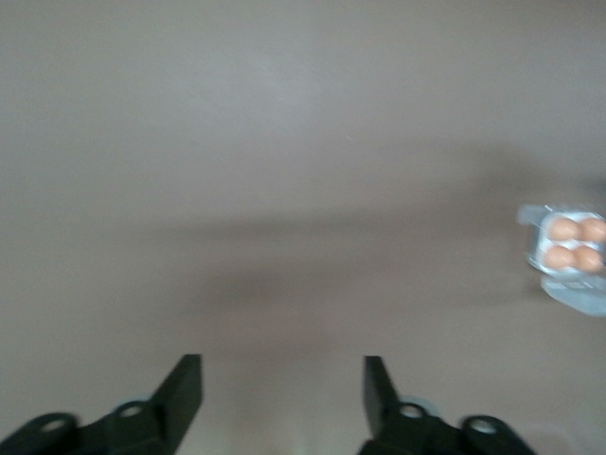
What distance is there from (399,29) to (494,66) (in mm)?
157

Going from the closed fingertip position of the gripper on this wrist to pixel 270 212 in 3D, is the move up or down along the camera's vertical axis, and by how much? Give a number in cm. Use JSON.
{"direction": "up", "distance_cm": 9.0}

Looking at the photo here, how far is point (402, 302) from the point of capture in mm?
614

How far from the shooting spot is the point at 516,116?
22.09 inches

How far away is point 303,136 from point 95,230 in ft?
1.093

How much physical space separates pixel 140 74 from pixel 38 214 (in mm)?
247

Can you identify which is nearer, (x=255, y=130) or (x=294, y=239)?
(x=255, y=130)

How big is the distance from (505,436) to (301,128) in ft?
1.580

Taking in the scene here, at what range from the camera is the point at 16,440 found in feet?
0.311

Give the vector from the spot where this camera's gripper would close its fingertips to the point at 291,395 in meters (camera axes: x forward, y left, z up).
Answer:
(0.468, 0.015, -0.221)

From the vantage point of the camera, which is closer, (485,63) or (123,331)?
(485,63)

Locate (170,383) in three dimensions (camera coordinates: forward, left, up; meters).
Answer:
(0.132, 0.049, -0.055)

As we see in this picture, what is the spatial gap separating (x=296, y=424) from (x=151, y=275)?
0.363m

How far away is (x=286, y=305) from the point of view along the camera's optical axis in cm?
59.3

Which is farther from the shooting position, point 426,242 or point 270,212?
point 426,242

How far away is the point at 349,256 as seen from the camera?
58.5 cm

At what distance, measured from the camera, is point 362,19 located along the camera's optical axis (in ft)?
1.654

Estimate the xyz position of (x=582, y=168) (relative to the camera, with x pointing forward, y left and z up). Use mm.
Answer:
(593, -451, 103)

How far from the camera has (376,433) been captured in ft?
0.382

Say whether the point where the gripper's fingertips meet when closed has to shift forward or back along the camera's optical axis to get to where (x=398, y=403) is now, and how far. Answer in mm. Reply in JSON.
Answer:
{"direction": "back", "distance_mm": 48}

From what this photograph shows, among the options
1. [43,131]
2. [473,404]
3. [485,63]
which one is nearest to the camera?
[43,131]

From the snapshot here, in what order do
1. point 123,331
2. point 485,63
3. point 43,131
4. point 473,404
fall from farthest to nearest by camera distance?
point 473,404, point 123,331, point 485,63, point 43,131

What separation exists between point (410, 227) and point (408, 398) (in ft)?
1.047

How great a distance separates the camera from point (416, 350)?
0.639 metres

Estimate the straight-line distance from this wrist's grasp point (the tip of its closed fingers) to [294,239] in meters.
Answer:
0.407

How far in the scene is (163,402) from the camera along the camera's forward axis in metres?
0.119

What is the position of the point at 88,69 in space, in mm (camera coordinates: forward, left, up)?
(482, 288, 214)
